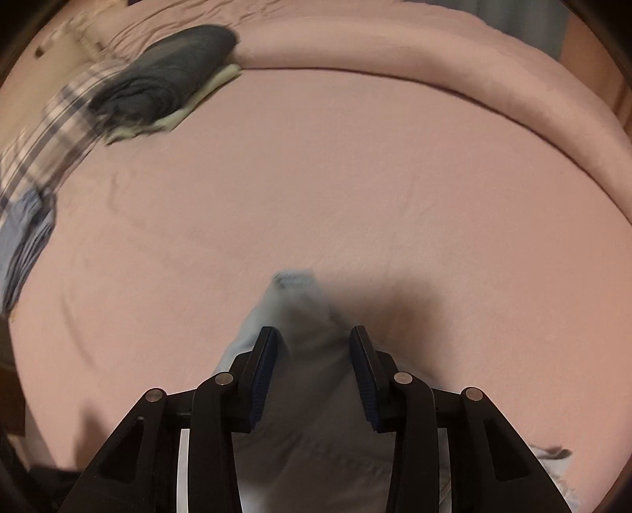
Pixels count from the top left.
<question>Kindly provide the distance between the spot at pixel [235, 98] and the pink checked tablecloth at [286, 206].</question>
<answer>This photo doesn't show any pink checked tablecloth.</answer>
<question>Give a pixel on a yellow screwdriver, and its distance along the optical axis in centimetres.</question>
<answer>No yellow screwdriver in view, so I can't say.</answer>
